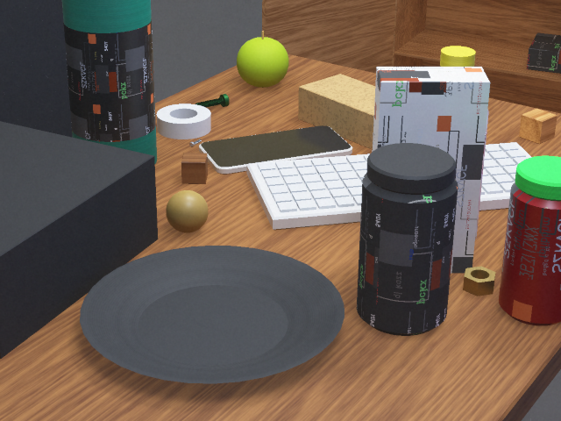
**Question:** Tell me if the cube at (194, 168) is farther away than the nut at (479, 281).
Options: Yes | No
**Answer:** Yes

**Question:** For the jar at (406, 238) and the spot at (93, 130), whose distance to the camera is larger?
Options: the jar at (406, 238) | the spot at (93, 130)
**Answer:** the spot at (93, 130)

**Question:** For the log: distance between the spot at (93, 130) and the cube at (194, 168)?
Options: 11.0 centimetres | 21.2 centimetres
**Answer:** 11.0 centimetres

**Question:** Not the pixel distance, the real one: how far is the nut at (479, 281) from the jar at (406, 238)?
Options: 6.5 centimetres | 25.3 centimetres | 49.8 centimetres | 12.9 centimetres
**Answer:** 12.9 centimetres

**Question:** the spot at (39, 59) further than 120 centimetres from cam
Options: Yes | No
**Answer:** Yes

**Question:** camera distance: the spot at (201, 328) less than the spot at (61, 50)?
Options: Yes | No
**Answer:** Yes

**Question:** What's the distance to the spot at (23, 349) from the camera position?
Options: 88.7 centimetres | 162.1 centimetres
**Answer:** 88.7 centimetres

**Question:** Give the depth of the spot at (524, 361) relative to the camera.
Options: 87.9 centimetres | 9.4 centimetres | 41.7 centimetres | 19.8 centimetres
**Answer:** 87.9 centimetres

